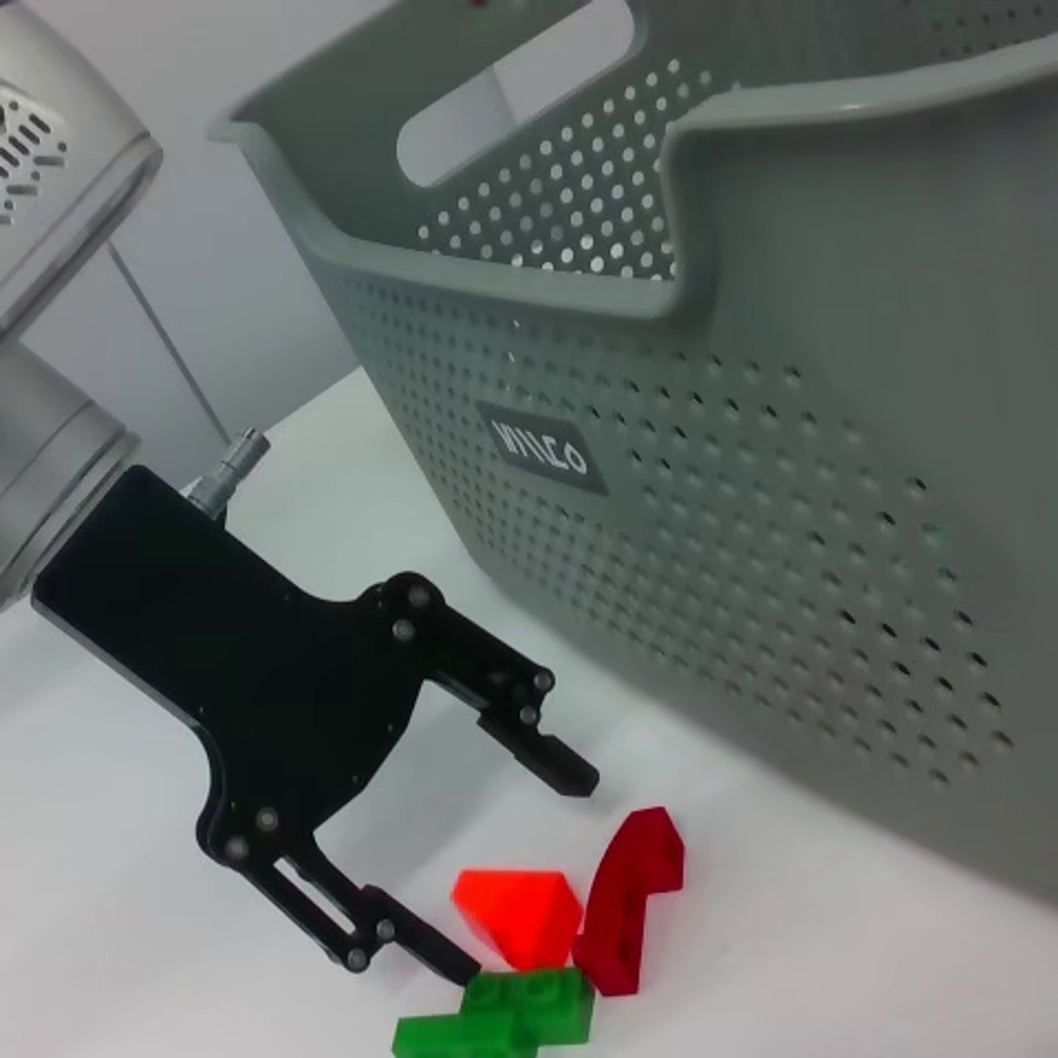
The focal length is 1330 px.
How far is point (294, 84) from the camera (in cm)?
46.6
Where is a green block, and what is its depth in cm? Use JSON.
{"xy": [552, 1001], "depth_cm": 33.1}
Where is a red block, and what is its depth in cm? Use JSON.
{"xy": [521, 913], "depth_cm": 35.1}
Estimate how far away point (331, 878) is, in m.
0.34
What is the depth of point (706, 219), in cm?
22.6
